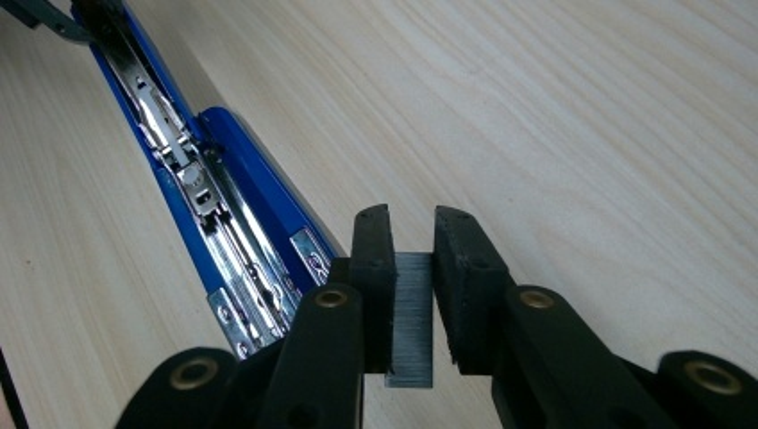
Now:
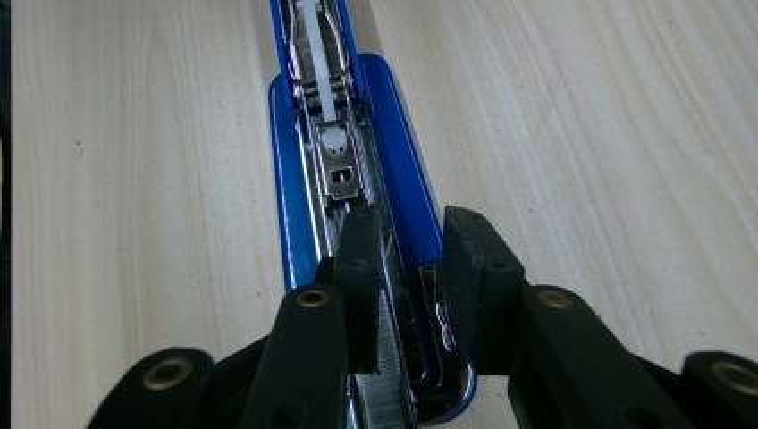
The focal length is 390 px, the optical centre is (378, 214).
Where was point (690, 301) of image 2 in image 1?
[495, 181]
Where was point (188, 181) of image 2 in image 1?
[119, 253]
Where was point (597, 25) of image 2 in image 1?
[368, 19]
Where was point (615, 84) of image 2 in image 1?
[394, 54]
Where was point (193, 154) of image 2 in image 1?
[116, 233]
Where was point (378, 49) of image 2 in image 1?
[220, 101]
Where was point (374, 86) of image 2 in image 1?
[220, 130]
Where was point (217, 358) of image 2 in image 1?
hidden
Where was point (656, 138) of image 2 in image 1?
[434, 79]
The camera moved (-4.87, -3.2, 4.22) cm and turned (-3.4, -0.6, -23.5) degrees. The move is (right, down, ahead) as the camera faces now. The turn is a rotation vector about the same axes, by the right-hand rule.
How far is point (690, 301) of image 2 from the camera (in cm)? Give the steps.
Same point in image 1: (495, 181)
Lens distortion: small
With the camera's turn undone = (495, 181) rotated by (3.4, 0.6, 23.5) degrees = (508, 209)
Parallax in x = 508 - 690 = -182 px
Pixels from centre = 508 - 378 = 130 px
Depth = (focal length * move right - pixels from centre * move ahead) / parallax = (390 * (-4.87) - 130 * 4.22) / (-182) = (-1899.3 - 548.6) / (-182) = -2447.9 / (-182) = 13.5 cm
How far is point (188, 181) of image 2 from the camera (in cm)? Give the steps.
Same point in image 1: (119, 253)
Lens distortion: small
With the camera's turn undone = (119, 253) rotated by (3.4, 0.6, 23.5) degrees = (134, 125)
Parallax in y = 125 - 181 = -56 px
Pixels from centre = 125 - 214 = -89 px
Depth = (focal length * move down - pixels from centre * move ahead) / parallax = (390 * (-3.2) - (-89) * 4.22) / (-56) = (-1248 - (-375.58)) / (-56) = -872.42 / (-56) = 15.6 cm
